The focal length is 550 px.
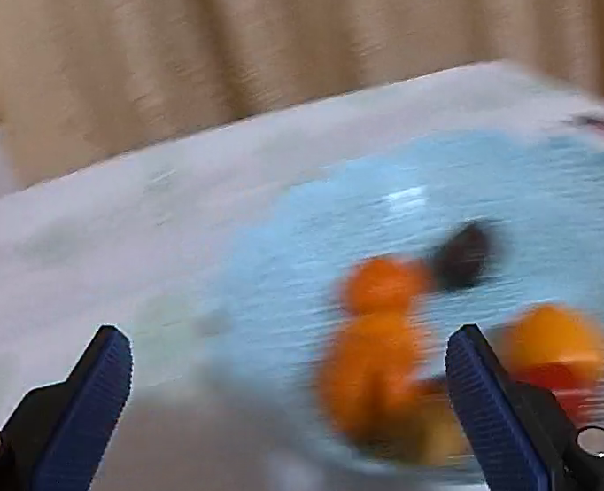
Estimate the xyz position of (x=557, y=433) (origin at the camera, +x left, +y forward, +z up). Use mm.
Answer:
(-42, 79, -32)

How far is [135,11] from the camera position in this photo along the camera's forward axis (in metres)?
0.58

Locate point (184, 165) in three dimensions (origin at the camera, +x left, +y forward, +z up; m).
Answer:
(0.109, 0.496, 0.074)

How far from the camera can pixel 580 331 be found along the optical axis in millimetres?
180

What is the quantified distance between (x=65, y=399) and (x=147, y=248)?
31.2 cm

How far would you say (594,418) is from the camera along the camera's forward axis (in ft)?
0.57

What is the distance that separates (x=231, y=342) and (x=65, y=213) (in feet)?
1.11

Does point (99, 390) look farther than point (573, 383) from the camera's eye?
No

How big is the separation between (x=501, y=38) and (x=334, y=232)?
622 millimetres

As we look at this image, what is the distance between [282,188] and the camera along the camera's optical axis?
423 millimetres

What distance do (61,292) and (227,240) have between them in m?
0.13

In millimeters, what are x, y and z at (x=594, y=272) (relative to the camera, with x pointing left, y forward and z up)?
(-143, 239, -16)

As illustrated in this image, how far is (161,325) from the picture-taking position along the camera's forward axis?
308 millimetres

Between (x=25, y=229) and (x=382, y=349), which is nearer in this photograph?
(x=382, y=349)

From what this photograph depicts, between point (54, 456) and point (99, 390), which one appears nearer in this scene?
point (54, 456)

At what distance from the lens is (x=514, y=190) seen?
283 millimetres

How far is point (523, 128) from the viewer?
41.1cm

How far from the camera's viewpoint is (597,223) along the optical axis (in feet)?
0.81

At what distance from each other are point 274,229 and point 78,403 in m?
0.19

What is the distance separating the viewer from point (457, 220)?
0.29 m

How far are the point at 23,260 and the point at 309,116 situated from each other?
297 mm

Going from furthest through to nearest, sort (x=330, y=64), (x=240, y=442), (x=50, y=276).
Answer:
(x=330, y=64)
(x=50, y=276)
(x=240, y=442)

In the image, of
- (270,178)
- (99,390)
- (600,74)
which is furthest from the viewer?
(600,74)
